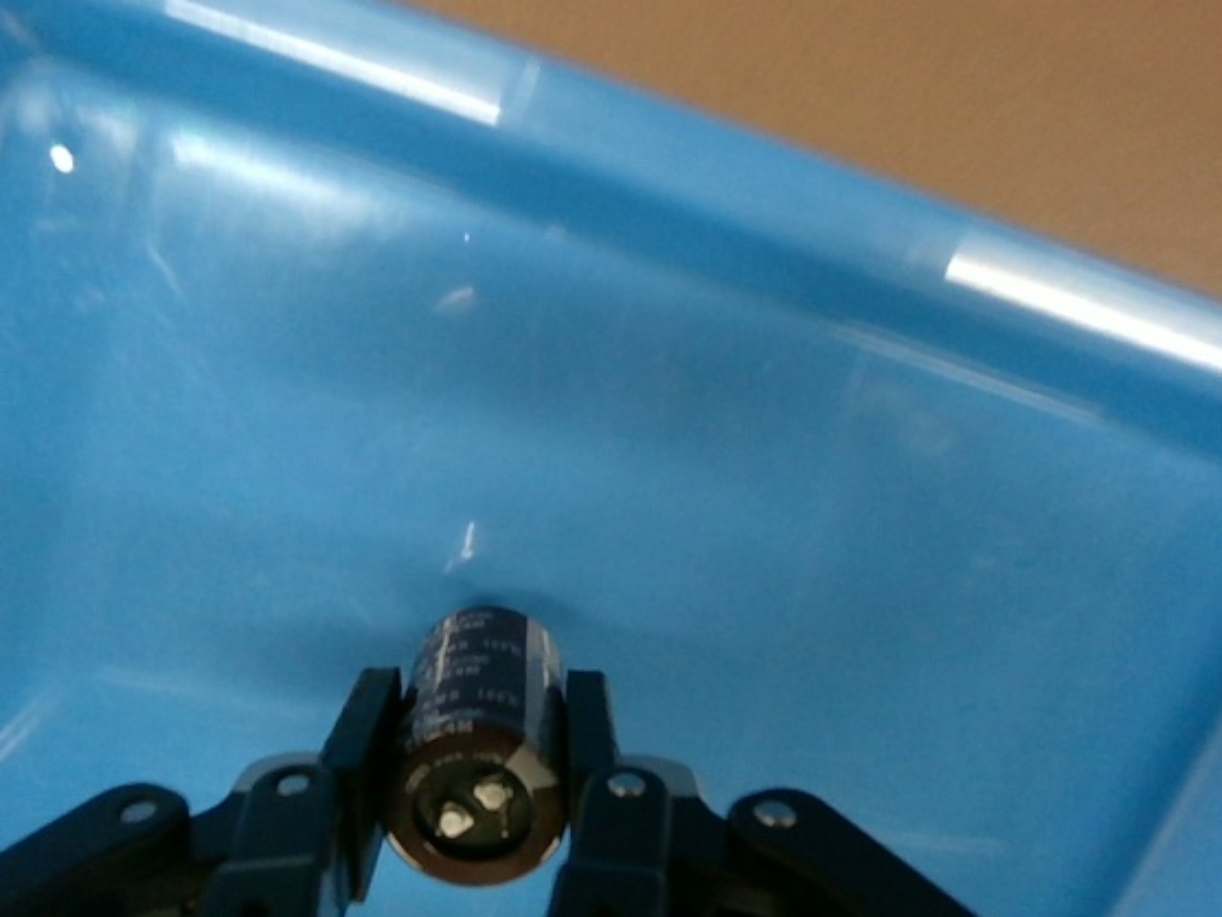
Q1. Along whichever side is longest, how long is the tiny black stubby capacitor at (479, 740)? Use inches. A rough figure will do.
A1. ~2 in

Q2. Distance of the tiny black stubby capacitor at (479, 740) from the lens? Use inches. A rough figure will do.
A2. ~5 in

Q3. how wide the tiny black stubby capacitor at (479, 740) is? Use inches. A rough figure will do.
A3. ~1 in

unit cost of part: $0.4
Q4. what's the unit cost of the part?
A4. the part costs $0.4 per unit.

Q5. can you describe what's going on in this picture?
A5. a black two-fingered gripper is reaching into a shiny blue plastic bin and has a dark cylindrical capacitor between its fingers. the rest of the bin looks empty apart from some scuffs and light reflections. a plain brown surface shows beyond the bin's edge at the top right.

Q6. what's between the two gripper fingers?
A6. a dark cylindrical capacitor is between the gripper fingers.

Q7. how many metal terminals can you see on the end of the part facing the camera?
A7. there are two metal terminals on that end.

